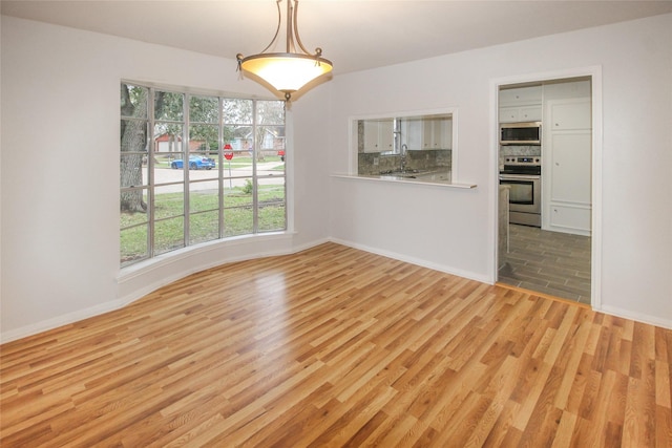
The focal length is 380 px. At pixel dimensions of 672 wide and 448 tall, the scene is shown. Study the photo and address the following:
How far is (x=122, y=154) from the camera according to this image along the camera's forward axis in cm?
386

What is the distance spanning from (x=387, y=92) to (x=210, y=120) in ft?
7.62

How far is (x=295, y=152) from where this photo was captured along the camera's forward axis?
213 inches

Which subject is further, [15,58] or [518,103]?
[518,103]

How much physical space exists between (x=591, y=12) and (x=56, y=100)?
4421 mm

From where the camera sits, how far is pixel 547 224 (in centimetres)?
671

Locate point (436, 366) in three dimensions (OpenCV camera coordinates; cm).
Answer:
(71, 101, 268)

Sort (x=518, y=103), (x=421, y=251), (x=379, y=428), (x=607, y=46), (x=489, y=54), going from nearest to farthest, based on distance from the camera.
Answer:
(x=379, y=428) → (x=607, y=46) → (x=489, y=54) → (x=421, y=251) → (x=518, y=103)

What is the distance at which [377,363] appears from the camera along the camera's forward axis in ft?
8.95

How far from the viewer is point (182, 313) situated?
3.59 meters

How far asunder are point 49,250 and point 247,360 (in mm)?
2042

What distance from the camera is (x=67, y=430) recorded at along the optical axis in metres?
2.10

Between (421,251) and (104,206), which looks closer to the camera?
(104,206)

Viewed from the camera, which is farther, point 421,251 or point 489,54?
point 421,251

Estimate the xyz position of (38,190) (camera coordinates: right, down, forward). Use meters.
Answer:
(-2.48, -0.28, 3.17)

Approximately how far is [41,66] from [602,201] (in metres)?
4.95

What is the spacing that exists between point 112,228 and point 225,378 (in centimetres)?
207

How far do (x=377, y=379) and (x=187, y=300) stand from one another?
2244 millimetres

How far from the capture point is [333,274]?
4.65 m

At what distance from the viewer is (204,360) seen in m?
2.79

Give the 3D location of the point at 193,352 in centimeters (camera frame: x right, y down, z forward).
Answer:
(-108, 98, 290)

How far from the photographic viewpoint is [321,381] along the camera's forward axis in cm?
252

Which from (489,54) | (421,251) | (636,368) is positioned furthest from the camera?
(421,251)
